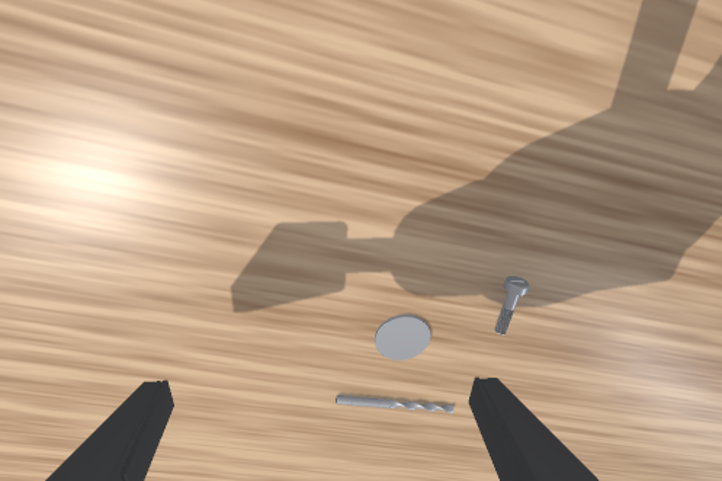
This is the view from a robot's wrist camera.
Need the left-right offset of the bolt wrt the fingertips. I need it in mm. right 79
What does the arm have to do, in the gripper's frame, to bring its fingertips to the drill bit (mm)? right 33, down 54, forward 37
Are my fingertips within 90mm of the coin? yep
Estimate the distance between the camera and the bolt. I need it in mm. 155
